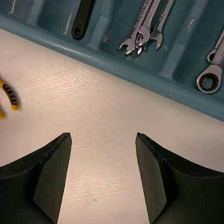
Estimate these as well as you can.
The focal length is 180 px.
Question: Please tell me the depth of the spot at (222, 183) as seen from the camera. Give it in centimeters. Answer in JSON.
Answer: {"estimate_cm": 4.5}

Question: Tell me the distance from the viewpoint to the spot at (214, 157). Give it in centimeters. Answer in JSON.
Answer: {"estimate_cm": 31.3}

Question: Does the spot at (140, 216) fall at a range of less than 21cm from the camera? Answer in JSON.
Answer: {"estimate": false}

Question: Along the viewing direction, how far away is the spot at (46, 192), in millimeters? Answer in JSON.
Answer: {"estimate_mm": 86}

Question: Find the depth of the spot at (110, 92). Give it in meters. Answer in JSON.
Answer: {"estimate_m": 0.337}

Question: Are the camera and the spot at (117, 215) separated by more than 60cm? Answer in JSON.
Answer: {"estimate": false}

